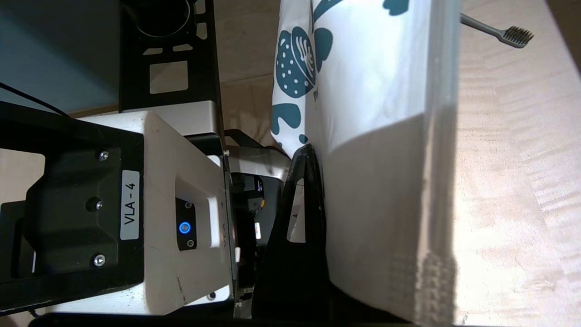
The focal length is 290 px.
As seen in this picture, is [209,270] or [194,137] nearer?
[209,270]

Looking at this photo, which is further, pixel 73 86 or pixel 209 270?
pixel 73 86

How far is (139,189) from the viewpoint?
177mm

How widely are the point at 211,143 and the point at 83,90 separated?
2.909 feet

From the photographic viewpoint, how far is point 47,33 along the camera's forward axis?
784 millimetres

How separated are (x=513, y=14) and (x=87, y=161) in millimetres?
397

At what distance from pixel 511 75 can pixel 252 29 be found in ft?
3.73

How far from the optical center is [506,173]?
0.26 meters

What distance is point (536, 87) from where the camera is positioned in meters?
0.28

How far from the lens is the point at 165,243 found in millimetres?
202

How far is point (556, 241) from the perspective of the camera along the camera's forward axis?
0.24 meters

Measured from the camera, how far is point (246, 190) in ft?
2.73

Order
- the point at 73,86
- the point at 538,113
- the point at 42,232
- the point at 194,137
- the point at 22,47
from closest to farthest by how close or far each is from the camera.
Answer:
the point at 42,232, the point at 538,113, the point at 194,137, the point at 22,47, the point at 73,86

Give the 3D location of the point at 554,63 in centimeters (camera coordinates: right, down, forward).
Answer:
(25.5, -9.5, 28.0)

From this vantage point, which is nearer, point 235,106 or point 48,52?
point 48,52

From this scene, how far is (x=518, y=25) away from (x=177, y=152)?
353 millimetres

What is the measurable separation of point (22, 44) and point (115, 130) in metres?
0.92

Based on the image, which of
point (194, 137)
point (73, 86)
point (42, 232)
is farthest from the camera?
point (73, 86)

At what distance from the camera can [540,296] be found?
0.23 metres

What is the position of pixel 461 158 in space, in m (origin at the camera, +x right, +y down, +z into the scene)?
(0.155, -0.003, 0.263)

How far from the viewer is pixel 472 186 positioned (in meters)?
0.26

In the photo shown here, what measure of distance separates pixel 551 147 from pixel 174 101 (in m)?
0.46

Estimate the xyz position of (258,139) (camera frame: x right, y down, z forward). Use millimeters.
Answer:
(-121, -89, 1109)
